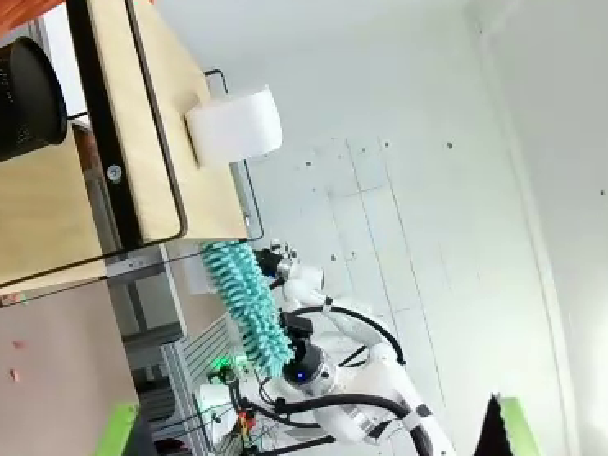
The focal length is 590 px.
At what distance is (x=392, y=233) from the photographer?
3628mm

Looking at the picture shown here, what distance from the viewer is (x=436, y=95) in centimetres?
359.3

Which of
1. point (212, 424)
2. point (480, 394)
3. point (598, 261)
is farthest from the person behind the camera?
point (480, 394)

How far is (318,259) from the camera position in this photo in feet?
11.987

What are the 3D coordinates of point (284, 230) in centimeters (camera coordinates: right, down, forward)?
(-11.9, 1.5, 365.8)

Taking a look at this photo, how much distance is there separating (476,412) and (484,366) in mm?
309

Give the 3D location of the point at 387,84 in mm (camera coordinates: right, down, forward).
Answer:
(526, -885, 3601)

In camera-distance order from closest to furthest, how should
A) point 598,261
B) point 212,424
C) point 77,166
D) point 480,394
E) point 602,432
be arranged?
point 77,166 → point 212,424 → point 598,261 → point 602,432 → point 480,394

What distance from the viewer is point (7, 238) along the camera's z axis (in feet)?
1.553

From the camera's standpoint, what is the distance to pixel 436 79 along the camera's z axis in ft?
11.777

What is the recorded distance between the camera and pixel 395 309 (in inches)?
143.20

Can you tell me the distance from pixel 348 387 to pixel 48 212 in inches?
25.73

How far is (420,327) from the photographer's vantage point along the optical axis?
363.3 cm

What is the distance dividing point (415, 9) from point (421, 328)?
6.362 feet

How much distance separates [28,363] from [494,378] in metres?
3.387

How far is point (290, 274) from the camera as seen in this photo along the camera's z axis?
2.156 meters

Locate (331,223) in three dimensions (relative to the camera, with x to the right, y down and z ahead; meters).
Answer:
(0.172, -0.026, 3.643)

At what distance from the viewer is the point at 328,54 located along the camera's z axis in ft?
11.833

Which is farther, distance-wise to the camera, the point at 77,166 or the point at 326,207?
the point at 326,207

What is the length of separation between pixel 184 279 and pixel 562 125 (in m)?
2.056

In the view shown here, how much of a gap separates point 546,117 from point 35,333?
2901mm

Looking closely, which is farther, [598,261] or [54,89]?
[598,261]

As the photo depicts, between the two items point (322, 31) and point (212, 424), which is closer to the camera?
point (212, 424)
